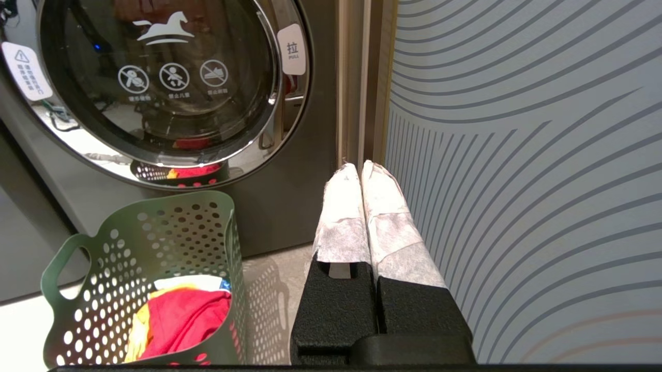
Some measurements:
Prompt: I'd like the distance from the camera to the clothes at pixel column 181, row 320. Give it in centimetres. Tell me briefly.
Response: Somewhere near 70.2 centimetres.

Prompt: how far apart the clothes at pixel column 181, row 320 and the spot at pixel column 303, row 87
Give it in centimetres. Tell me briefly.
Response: Roughly 56.0 centimetres.

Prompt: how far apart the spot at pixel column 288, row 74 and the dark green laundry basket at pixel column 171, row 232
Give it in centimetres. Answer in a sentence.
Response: My estimate is 45.7 centimetres.

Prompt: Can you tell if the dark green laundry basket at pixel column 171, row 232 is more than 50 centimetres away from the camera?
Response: yes

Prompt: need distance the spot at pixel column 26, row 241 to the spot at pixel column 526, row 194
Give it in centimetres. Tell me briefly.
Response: About 104.4 centimetres.

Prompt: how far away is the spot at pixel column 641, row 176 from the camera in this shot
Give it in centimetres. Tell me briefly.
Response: Depth: 20.6 centimetres.

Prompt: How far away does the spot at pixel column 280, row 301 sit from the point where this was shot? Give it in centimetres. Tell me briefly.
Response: About 85.2 centimetres from the camera.

